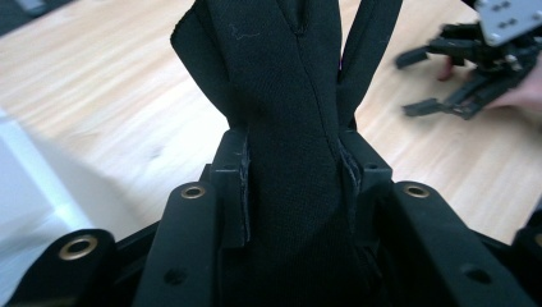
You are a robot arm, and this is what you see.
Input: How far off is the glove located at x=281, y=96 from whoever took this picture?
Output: 9.3 cm
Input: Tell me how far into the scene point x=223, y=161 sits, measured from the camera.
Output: 8.5 cm
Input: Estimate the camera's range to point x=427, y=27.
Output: 43.0 cm
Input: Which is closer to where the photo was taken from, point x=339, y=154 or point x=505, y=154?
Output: point x=339, y=154
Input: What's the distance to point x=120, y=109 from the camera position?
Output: 32.1 cm
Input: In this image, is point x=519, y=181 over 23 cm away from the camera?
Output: yes
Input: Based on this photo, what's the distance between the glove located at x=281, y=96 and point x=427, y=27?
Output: 45.0 cm
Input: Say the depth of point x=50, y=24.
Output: 35.1 cm
